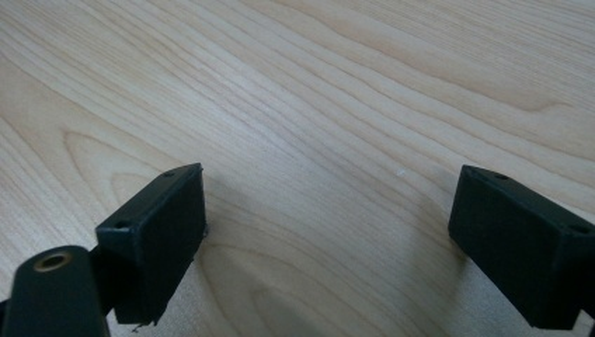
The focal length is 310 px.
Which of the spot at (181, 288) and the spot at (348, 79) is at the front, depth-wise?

spot at (181, 288)

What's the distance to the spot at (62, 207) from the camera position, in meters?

0.106

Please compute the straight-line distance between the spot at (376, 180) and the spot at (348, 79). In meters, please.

0.049

